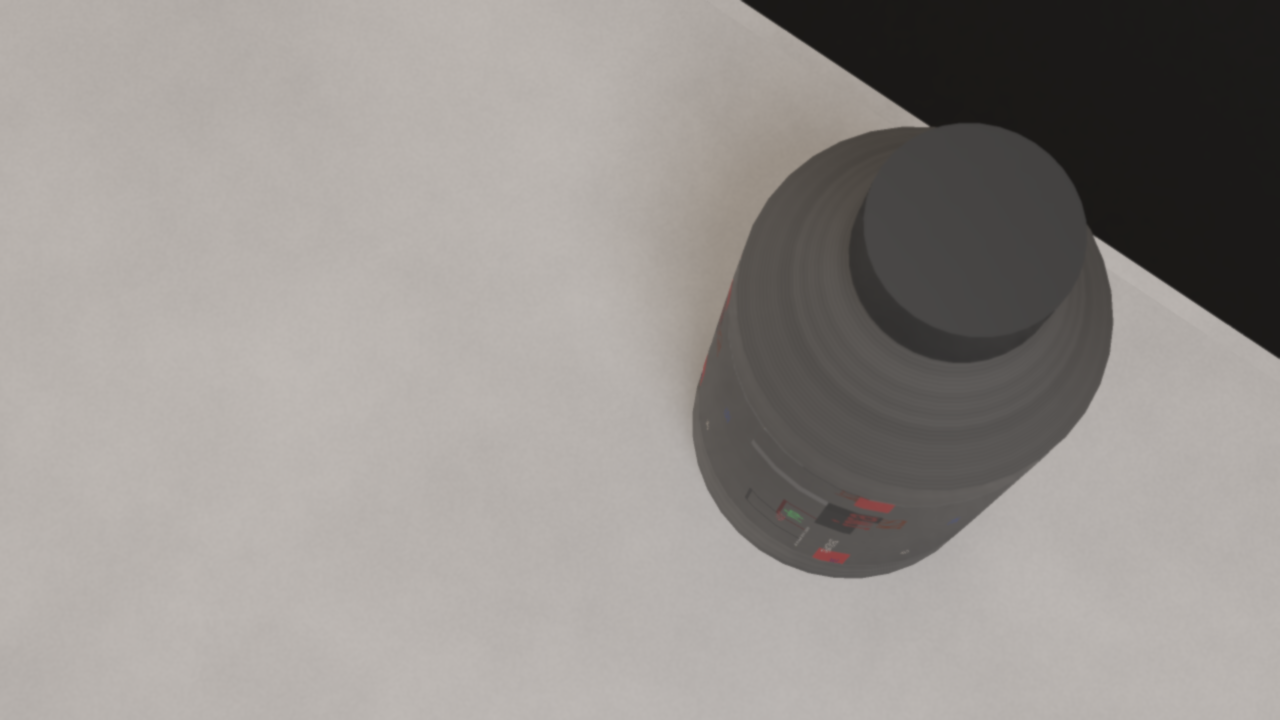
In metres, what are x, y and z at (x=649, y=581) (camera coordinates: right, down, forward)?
(0.002, 0.040, 0.378)

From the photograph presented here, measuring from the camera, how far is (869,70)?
1.472m

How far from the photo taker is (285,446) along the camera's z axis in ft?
1.249

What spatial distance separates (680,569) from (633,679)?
0.071 feet

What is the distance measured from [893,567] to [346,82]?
138mm

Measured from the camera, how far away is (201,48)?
1.312ft

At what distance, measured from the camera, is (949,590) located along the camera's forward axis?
1.250ft

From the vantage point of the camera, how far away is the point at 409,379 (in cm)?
38.5

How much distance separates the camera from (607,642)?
0.375 meters

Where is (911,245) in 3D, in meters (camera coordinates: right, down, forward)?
(0.036, -0.015, 0.276)

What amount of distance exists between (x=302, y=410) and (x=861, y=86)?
0.408 feet

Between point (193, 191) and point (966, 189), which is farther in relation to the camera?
point (193, 191)

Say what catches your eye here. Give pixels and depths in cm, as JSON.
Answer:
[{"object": "bottle", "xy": [899, 346], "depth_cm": 28.8}]

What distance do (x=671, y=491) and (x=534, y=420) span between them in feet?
0.093

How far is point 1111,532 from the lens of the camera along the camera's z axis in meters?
0.386

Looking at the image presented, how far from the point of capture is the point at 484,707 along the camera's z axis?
37.1cm

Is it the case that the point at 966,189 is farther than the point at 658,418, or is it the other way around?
the point at 658,418
